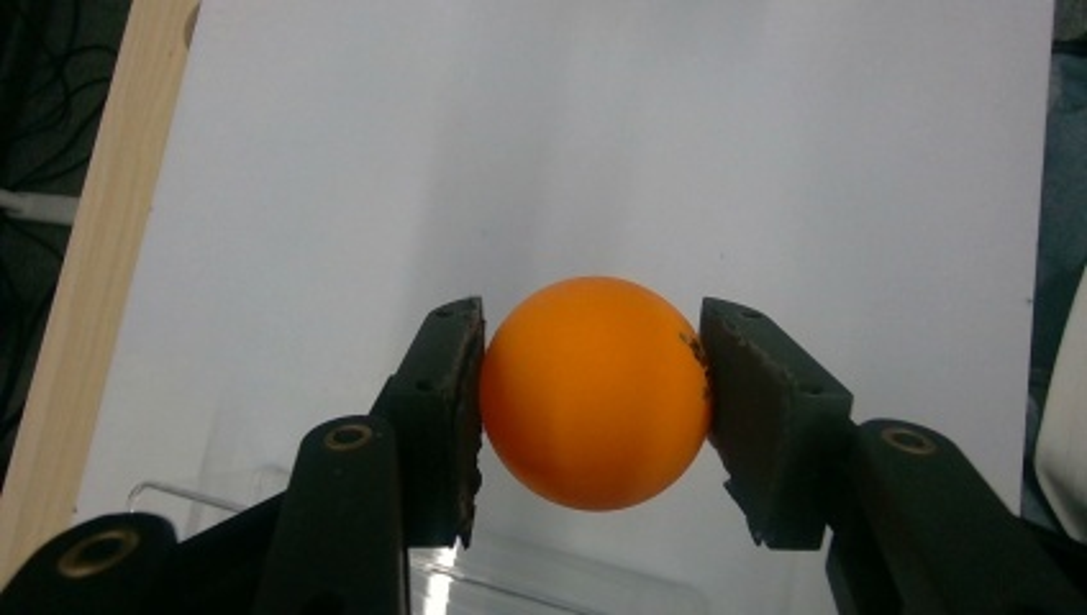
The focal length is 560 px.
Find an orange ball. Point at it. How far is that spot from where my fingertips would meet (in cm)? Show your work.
Where the fingertips would meet: at (590, 344), depth: about 11.4 cm
Orange ball: at (593, 390), depth: about 7.4 cm
Ahead = object depth - fingertip depth = 7.4 - 11.4 = -4.0 cm
Right of the fingertips: about -0.3 cm
Down from the fingertips: about 0.3 cm
Total distance = sqrt(ahead^2 + right^2 + down^2) = sqrt((-4.0)^2 + (-0.3)^2 + 0.3^2) = 4.0 cm
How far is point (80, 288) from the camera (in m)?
0.407
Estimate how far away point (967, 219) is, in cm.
25.3
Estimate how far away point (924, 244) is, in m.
0.256
